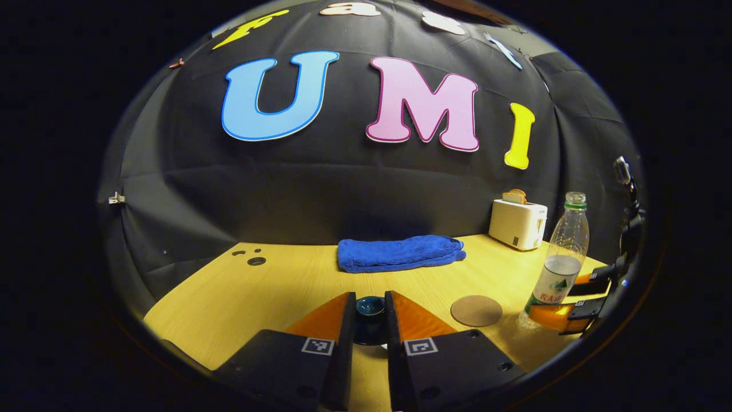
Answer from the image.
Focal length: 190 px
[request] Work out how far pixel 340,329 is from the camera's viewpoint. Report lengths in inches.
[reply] That's 3.2 in.
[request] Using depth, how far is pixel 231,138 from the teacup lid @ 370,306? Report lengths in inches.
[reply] Best guess: 20.3 in.
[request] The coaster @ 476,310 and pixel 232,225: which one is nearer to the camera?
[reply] The coaster @ 476,310 is closest.
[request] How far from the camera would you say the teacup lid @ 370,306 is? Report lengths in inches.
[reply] The camera is 4.9 in from the teacup lid @ 370,306.
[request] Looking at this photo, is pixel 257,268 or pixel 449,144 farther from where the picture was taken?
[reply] I'd go with pixel 449,144.
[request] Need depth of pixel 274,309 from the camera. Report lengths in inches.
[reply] It's roughly 9.6 in from the lens.
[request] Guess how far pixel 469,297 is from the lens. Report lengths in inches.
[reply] 10.6 in, roughly.
